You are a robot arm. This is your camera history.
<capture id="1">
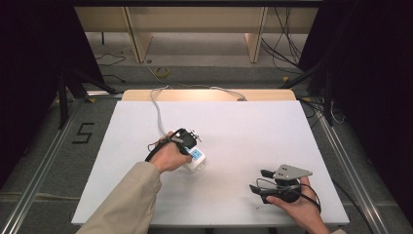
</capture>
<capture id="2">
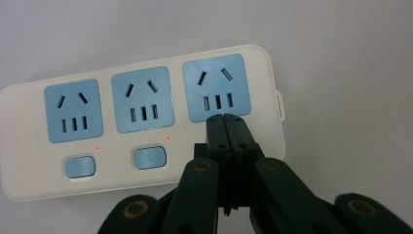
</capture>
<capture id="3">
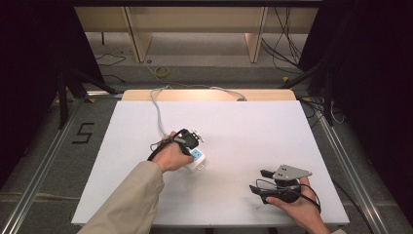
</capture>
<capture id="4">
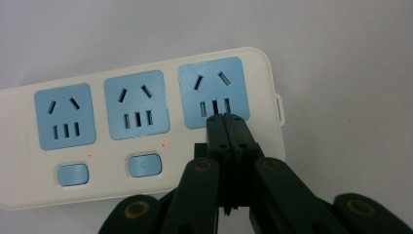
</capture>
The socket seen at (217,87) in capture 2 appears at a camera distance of 0.117 m.
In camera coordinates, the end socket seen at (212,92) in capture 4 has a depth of 0.112 m.
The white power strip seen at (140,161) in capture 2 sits 0.118 m from the camera.
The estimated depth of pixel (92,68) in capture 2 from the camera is 0.156 m.
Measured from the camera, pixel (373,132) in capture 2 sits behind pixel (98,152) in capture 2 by 0.020 m.
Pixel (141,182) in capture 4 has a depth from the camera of 0.114 m.
